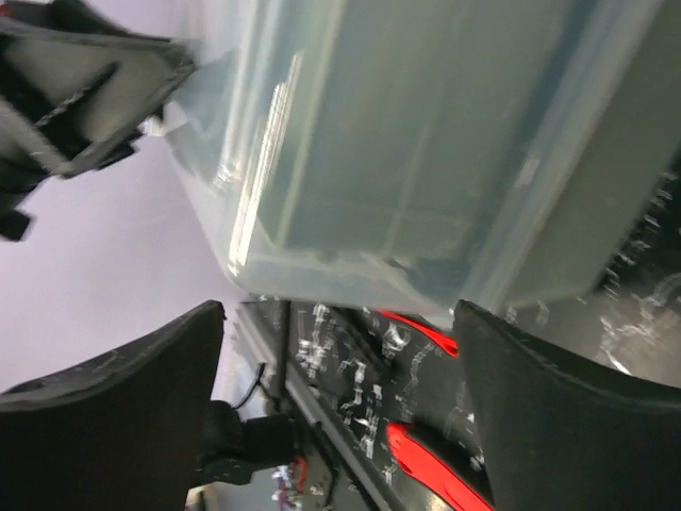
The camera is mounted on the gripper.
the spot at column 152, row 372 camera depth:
0.09 m.
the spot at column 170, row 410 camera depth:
0.10 m.
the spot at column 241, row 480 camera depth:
0.48 m.
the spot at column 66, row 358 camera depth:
0.68 m.
